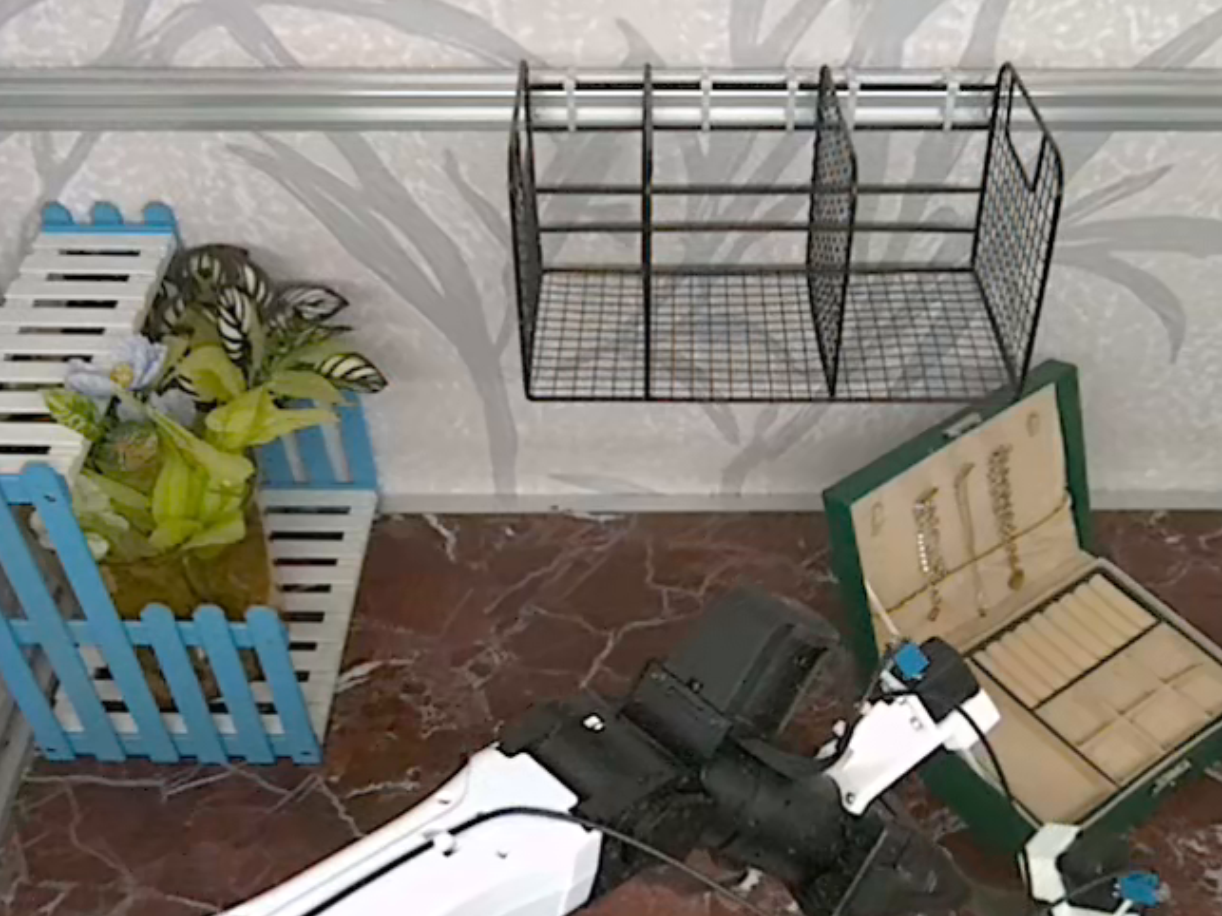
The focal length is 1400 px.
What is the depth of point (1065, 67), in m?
0.968
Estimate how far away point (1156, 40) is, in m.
0.962
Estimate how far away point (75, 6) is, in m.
0.931
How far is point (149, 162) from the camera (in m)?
1.017
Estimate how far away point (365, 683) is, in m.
1.114
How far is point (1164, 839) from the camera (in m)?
1.019
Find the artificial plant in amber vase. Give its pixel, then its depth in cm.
(175, 432), 90.4 cm
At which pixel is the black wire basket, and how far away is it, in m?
(681, 238), 1.065 m
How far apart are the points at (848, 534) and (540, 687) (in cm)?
29.3
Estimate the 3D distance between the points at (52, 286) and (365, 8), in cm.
31.2
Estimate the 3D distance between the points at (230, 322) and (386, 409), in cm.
23.1
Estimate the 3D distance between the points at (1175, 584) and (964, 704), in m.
0.565
